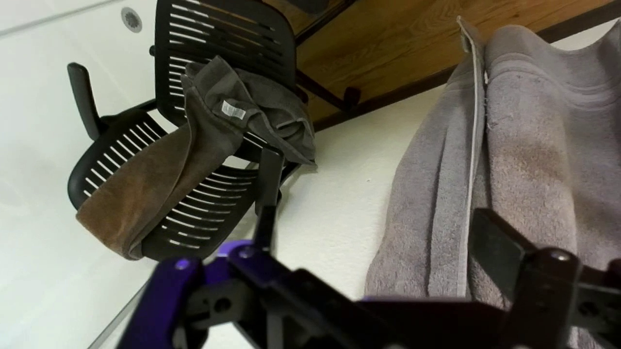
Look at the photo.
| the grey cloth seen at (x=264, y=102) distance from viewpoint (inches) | 38 |
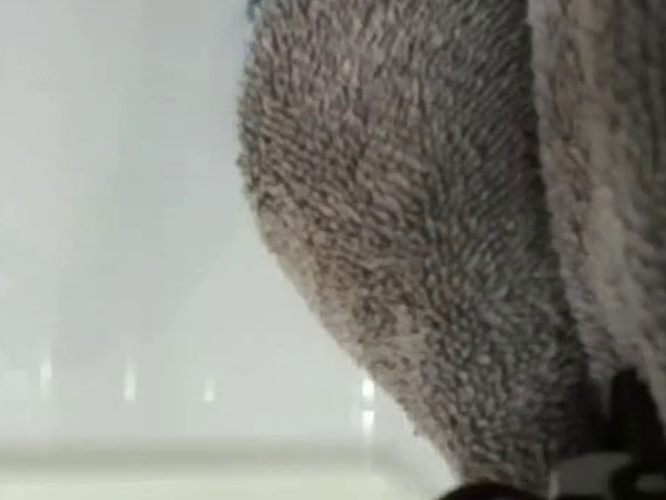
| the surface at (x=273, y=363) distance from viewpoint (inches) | 62 |
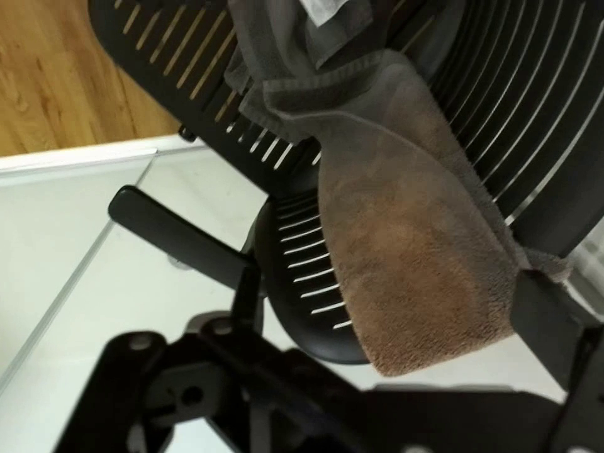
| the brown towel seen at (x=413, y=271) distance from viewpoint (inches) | 19 |
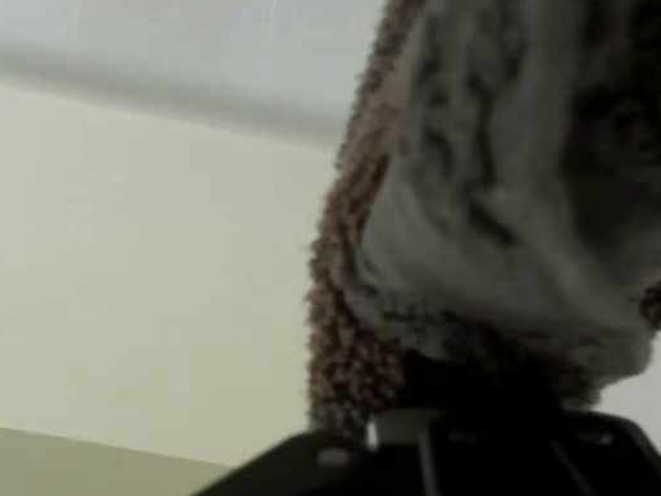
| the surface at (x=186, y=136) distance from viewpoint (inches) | 44 |
